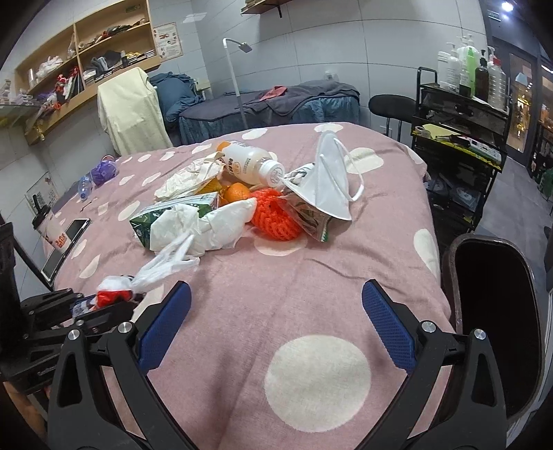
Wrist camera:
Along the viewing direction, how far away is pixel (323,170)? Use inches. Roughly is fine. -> 9 in
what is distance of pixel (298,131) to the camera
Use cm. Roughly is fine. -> 46 cm
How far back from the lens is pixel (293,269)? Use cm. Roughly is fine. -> 20 cm
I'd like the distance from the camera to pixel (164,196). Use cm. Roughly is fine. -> 27 cm
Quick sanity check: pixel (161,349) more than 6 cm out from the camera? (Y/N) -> Y
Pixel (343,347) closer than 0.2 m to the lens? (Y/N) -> Y
